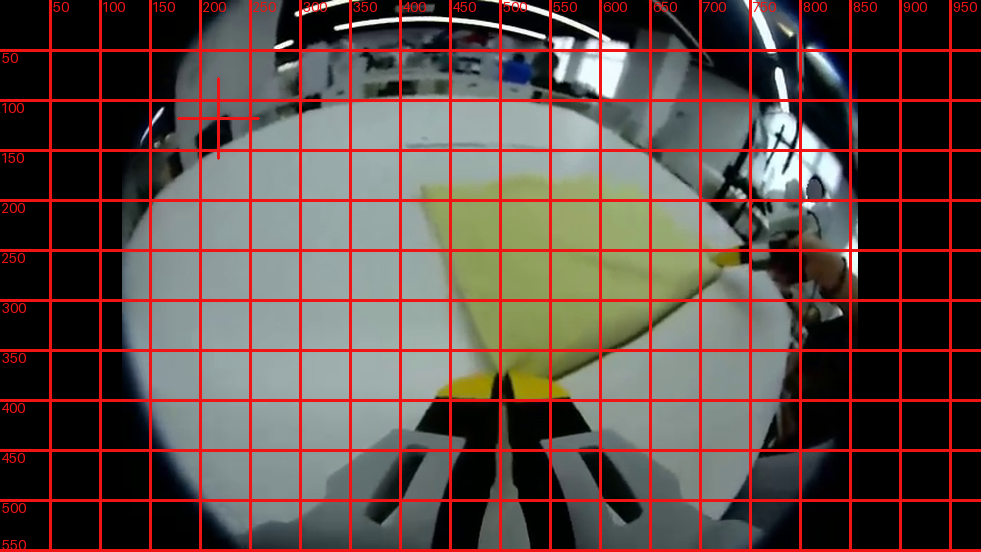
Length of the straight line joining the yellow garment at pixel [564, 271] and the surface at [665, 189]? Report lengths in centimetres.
Roughly 45.3 cm
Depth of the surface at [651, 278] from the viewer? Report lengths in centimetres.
Roughly 19.2 cm
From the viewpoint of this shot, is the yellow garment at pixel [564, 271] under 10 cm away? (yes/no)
No
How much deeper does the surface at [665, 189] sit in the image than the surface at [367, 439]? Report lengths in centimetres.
Roughly 34.5 cm
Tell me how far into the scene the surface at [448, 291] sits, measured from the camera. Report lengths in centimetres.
Roughly 16.4 cm
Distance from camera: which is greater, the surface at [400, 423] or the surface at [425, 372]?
The surface at [425, 372]
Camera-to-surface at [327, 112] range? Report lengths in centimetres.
Roughly 51.9 cm
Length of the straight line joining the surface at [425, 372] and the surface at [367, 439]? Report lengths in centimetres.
Roughly 5.3 cm
